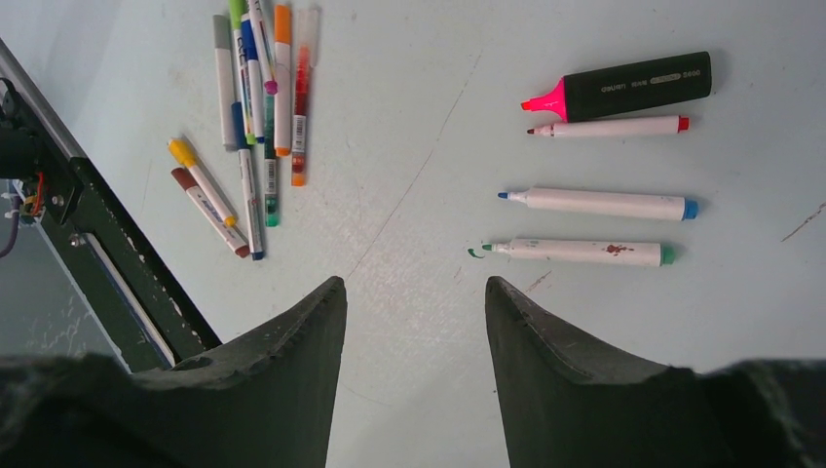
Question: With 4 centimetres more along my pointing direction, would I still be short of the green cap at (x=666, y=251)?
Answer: yes

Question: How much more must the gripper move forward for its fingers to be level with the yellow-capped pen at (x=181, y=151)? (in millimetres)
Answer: The yellow-capped pen at (x=181, y=151): 239 millimetres.

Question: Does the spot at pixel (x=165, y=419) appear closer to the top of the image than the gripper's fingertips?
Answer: No.

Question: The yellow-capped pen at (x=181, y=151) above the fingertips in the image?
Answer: Yes.

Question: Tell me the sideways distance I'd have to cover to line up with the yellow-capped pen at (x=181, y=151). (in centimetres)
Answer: I'd say 22.8 centimetres to the left.

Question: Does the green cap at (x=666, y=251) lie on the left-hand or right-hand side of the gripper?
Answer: Right, as far as I can tell.

